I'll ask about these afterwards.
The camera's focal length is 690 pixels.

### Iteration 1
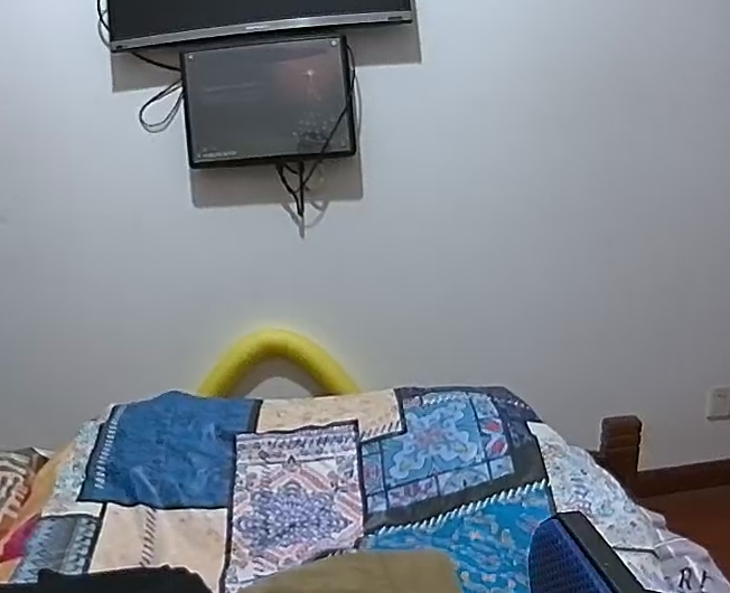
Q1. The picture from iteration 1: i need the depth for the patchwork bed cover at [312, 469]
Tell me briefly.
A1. 89 centimeters or so.


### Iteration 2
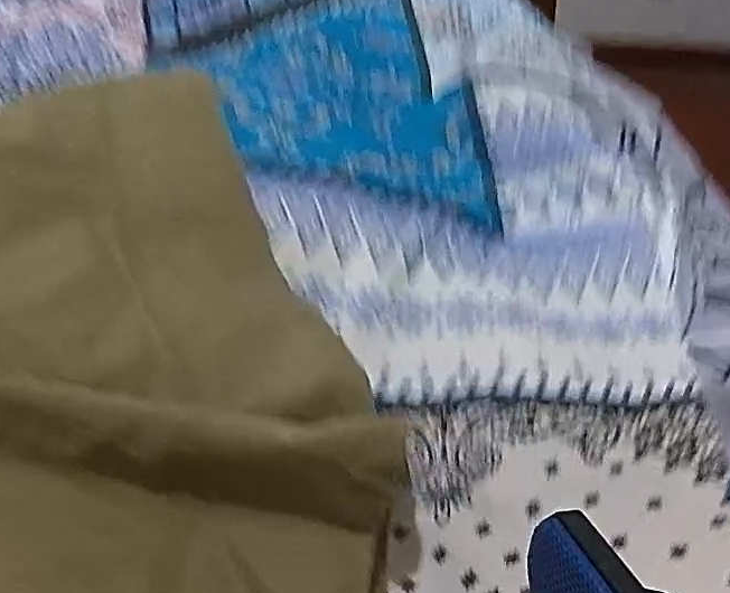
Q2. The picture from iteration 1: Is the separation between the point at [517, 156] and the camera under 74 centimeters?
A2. No


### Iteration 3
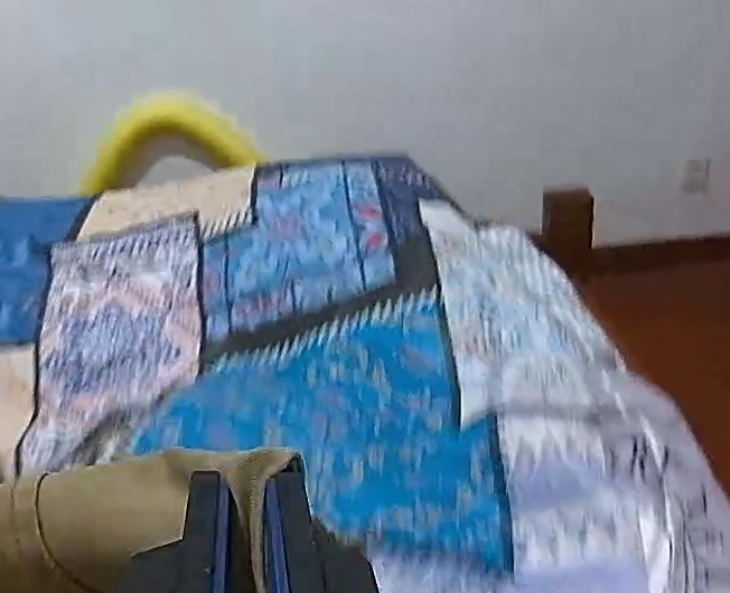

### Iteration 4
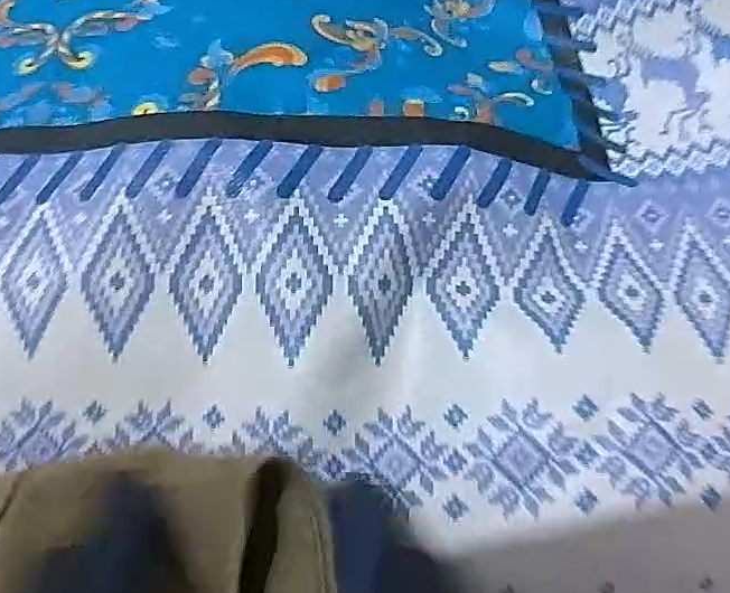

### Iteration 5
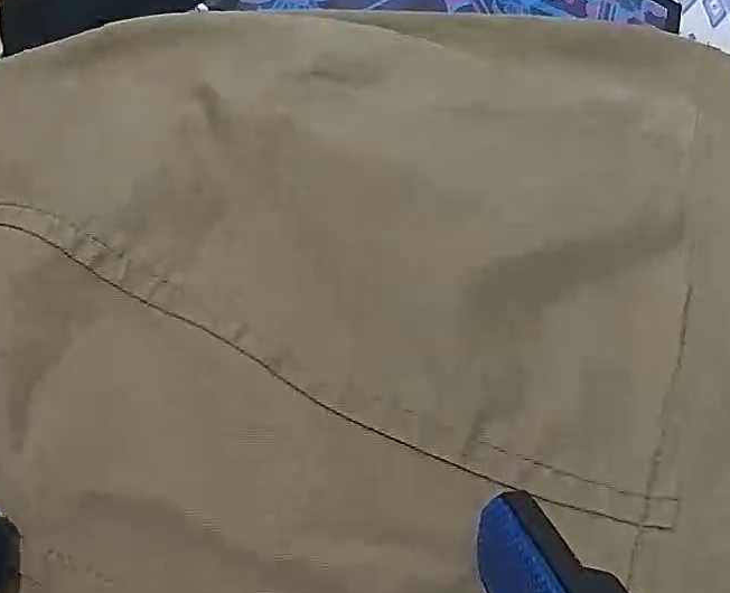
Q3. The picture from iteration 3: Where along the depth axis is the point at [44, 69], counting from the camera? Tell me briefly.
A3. It's roughly 133 centimeters from the lens.

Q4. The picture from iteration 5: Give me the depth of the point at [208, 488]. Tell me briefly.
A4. It's 12 centimeters away.

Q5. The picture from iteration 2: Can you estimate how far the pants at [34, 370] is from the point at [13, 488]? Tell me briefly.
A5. It comes to 4 centimeters.

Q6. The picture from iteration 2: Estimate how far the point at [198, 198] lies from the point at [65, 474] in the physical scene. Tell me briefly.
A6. Close to 16 centimeters.

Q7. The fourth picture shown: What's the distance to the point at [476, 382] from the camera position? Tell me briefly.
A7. 13 centimeters, roughly.

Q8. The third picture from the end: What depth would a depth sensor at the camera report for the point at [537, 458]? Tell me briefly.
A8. Roughly 43 centimeters from the viewpoint.

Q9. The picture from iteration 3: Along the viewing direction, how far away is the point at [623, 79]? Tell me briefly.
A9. 149 centimeters, roughly.

